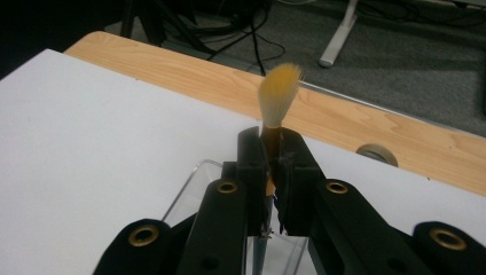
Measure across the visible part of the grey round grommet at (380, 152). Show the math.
Physical size ≈ 4.2 cm
Endpoints: (361, 146), (395, 158)
Apparent size = √((395 − 361)² + (158 − 146)²) = 36 px
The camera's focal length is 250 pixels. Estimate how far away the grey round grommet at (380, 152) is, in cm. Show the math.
Distance from the camera = focal length × physical size ÷ apparent size = 250 × 4.2 ÷ 36 = 29.2 cm
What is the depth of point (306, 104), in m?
0.362
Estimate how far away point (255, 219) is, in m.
0.081
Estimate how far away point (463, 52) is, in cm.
131.9
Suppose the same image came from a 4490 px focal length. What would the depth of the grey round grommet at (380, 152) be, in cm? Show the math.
Distance from the camera = focal length × physical size ÷ apparent size = 4490 × 4.2 ÷ 36 = 523.8 cm
